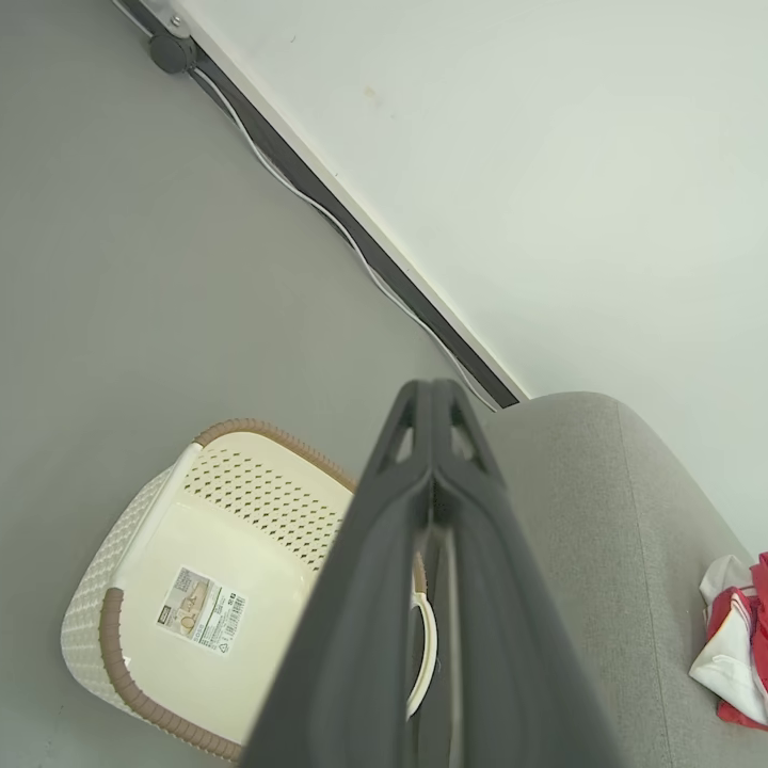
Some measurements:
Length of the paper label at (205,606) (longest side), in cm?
7.9 cm
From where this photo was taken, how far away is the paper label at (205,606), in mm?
490 mm
